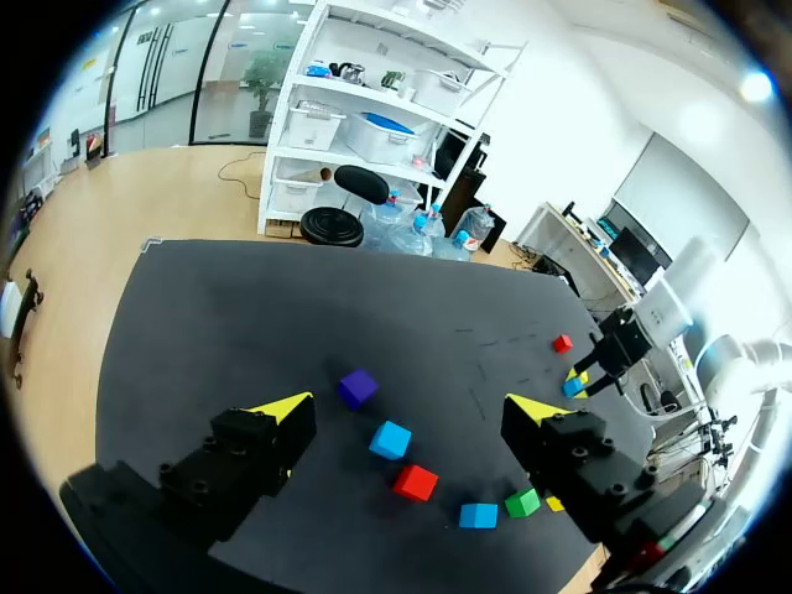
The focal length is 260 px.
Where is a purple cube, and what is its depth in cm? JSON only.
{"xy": [355, 386], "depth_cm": 25.6}
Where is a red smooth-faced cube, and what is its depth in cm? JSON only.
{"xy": [416, 483], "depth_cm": 20.7}
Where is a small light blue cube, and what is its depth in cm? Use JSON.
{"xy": [391, 438], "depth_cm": 23.1}
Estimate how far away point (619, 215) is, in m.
2.385
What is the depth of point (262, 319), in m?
0.287
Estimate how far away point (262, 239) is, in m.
1.355
